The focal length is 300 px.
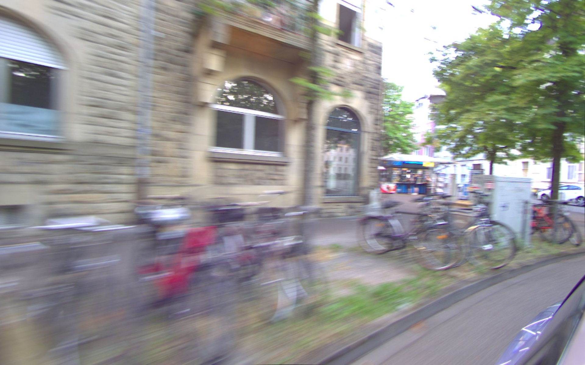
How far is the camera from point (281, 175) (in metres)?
8.42

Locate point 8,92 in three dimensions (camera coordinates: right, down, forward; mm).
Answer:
(-9109, -2729, 9841)

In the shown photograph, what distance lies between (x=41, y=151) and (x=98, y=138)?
0.91 metres

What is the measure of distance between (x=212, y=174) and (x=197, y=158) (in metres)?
0.51

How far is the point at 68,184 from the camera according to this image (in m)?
5.55

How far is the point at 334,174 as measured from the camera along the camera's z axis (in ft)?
53.2

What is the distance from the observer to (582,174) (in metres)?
28.2

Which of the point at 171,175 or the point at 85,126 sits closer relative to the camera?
the point at 85,126

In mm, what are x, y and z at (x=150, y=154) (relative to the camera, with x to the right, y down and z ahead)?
(-3011, -514, 6618)

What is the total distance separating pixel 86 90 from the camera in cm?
571

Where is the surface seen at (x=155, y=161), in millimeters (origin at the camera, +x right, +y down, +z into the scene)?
(-2933, -379, 6661)

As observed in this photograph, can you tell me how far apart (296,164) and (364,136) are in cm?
304

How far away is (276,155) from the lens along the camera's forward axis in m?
8.22

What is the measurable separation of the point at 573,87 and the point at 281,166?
333 inches

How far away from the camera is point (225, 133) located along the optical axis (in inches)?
490

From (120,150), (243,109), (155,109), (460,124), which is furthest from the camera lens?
(460,124)

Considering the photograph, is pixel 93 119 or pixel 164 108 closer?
pixel 93 119

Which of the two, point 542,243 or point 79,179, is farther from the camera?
point 542,243

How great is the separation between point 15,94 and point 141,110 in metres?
7.19

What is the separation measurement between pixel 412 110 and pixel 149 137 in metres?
27.2

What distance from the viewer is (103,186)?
5.91 metres

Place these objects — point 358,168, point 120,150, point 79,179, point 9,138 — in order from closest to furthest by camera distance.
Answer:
point 9,138
point 79,179
point 120,150
point 358,168

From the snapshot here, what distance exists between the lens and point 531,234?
692cm
